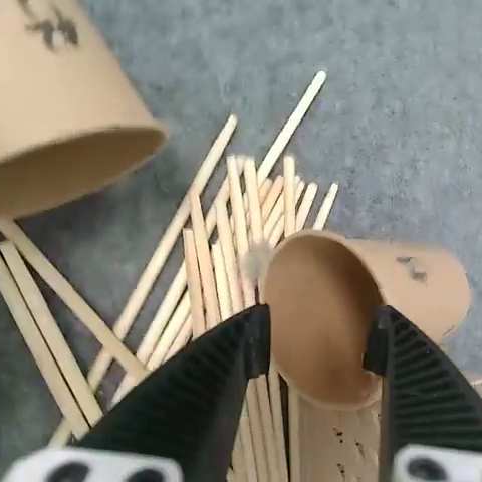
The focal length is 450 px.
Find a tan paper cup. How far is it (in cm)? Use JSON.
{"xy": [327, 281], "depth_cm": 22.0}
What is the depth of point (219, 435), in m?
0.09
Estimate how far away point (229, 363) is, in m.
0.11
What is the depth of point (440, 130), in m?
0.30
